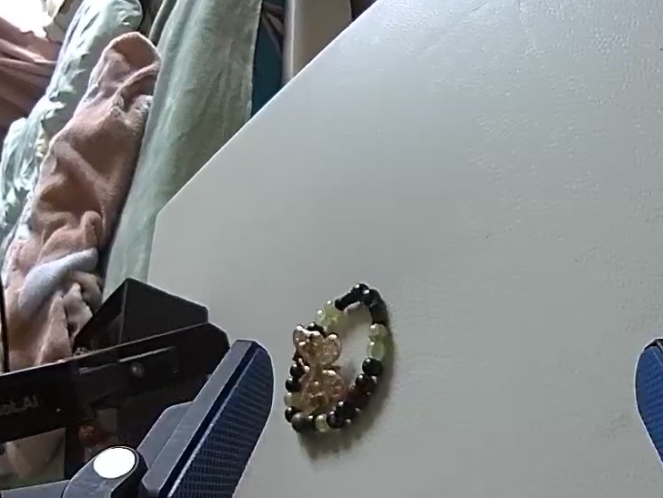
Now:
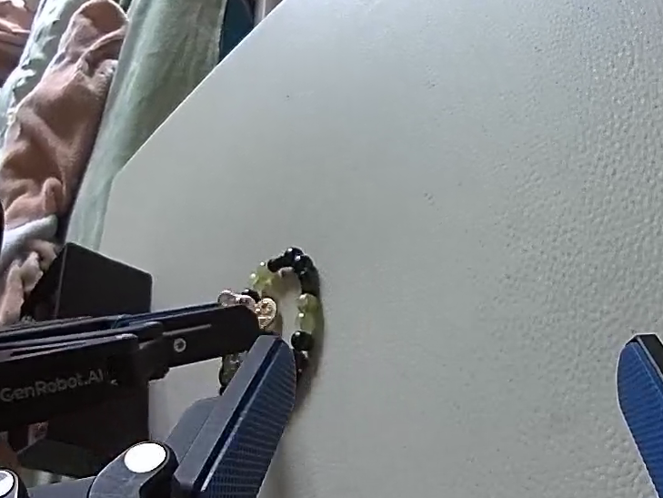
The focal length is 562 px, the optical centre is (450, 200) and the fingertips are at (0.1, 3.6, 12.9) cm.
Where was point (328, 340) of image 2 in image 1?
[399, 365]
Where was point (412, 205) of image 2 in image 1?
[473, 243]
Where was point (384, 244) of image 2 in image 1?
[448, 278]
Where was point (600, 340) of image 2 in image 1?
[631, 358]
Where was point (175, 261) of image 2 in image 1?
[233, 294]
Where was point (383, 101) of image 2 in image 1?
[440, 147]
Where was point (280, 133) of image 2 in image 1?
[338, 174]
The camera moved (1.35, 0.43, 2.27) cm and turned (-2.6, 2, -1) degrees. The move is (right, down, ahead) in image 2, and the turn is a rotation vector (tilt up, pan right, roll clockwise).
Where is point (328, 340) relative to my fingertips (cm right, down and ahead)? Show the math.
Match in image 1: (399, 365)
Lens distortion: small
Corrected for the turn = (399, 365) rotated by (2.6, -2, 1) degrees = (377, 337)
Parallax in x = 377 − 328 = 49 px
Pixels from centre = 377 − 450 = -73 px
Depth = (focal length × move right − pixels from centre × move ahead) / parallax = (562 × 1.35 − (-73) × 2.27) / 49 = (758.7 − (-165.71)) / 49 = 924.41 / 49 = 18.9 cm
Right of the camera ≈ -4.2 cm
Down from the camera ≈ 4.9 cm
From the fingertips = (right, down, depth) − fingertips = (-4.2, 4.9, 18.9) − (0.1, 3.6, 12.9) = (-4.3, 1.3, 6.0) cm
Between the fingers? no
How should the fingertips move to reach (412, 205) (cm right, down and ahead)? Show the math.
Match in image 1: (473, 243)
Lens distortion: small
Corrected for the turn = (473, 243) rotated by (2.6, -2, 1) degrees = (453, 218)
Parallax in x = 453 − 412 = 41 px
Pixels from centre = 453 − 450 = 3 px
Depth = (focal length × move right − pixels from centre × move ahead) / parallax = (562 × 1.35 − 3 × 2.27) / 41 = (758.7 − 6.81) / 41 = 751.89 / 41 = 18.3 cm
Right of the camera = (x − centre x) × depth / focal length = (412 − 450) × 18.3 / 562 = -1.2 cm
Down from the camera = (y − centre y) × depth / focal length = (205 − 200) × 18.3 / 562 = 0.2 cm
From the fingertips = (right, down, depth) − fingertips = (-1.2, 0.2, 18.3) − (0.1, 3.6, 12.9) = (-1.3, -3.4, 5.4) cm
Between the fingers? no
